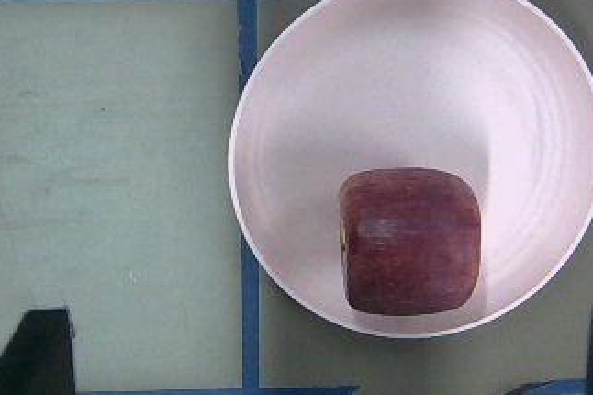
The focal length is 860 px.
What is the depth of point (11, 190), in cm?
47.4
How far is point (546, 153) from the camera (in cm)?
46.7
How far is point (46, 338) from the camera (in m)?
0.13
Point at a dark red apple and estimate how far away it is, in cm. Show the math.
Pixel: (408, 219)
Opposite edges: (410, 168), (410, 315)
Span in the image = 315 - 168 = 147 px
Real span ~ 7.1 cm
Distance = focal length * real span / span in the image = 860 * 7.1 / 147 = 41.5 cm
